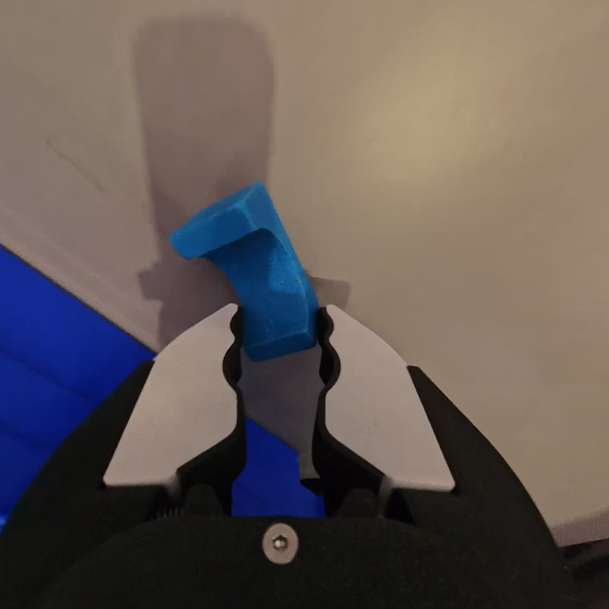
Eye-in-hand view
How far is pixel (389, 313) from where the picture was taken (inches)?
6.3 inches
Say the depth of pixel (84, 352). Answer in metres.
0.141 metres
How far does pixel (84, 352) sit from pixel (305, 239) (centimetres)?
11.9 centimetres
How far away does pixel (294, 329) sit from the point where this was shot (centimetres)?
12.9 centimetres
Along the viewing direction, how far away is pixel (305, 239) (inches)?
5.6 inches
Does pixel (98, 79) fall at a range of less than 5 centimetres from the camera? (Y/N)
N
